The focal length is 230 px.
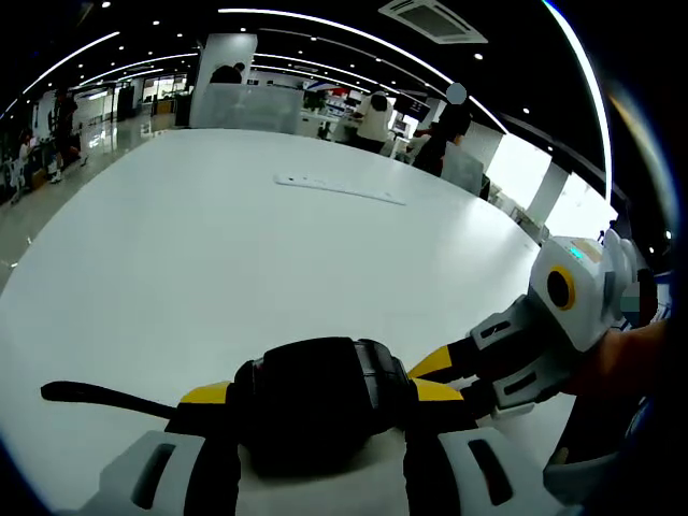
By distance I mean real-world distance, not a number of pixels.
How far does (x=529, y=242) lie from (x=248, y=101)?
1.549 meters

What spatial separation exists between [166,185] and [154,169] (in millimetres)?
108

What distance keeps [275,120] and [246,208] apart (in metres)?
0.781

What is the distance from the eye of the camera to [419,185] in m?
0.721

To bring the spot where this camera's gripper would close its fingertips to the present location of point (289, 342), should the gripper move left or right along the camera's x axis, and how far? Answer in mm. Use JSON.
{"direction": "left", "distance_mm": 38}

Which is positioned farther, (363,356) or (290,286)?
(290,286)

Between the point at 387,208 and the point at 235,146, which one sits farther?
the point at 235,146

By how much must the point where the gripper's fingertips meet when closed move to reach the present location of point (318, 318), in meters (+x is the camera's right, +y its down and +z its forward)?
(-0.016, -0.017, 0.082)

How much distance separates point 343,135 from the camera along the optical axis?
284.2 centimetres

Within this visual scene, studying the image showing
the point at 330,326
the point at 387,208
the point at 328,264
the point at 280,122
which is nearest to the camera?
the point at 330,326

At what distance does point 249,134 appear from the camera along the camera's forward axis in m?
0.647

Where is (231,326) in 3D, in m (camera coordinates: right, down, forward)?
(-0.080, 0.043, 0.165)

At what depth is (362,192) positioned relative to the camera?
46.2cm

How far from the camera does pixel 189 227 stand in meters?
0.232

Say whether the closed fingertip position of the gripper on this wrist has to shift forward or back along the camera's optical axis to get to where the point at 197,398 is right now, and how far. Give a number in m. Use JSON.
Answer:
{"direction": "back", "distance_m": 0.041}

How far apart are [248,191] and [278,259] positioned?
0.165 m

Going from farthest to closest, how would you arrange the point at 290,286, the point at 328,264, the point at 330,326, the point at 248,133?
the point at 248,133
the point at 328,264
the point at 290,286
the point at 330,326

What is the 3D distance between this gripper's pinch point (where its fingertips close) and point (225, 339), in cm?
9.5

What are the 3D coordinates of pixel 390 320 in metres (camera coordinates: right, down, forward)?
(0.057, 0.049, 0.219)

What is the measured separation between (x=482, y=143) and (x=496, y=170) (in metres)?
0.982

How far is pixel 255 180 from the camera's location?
0.369 metres

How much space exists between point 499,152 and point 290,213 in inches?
250.09

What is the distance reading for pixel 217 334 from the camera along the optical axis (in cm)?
15.5

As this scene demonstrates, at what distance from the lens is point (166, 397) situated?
106mm

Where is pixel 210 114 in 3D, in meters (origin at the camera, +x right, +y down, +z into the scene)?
(-0.530, -0.676, 0.705)

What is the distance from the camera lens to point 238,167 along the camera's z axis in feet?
1.302

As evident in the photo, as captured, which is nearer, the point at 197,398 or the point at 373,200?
the point at 197,398
